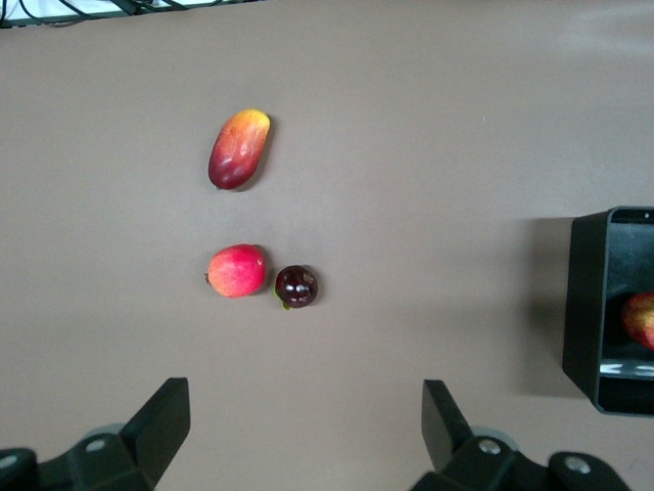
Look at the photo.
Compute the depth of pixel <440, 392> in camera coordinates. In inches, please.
5.4 in
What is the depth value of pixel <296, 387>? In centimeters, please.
60.4 cm
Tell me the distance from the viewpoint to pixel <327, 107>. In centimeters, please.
57.4 cm
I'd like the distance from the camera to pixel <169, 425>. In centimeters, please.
13.3 cm
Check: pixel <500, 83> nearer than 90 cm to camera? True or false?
True
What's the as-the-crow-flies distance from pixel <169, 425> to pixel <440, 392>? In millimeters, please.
93 mm
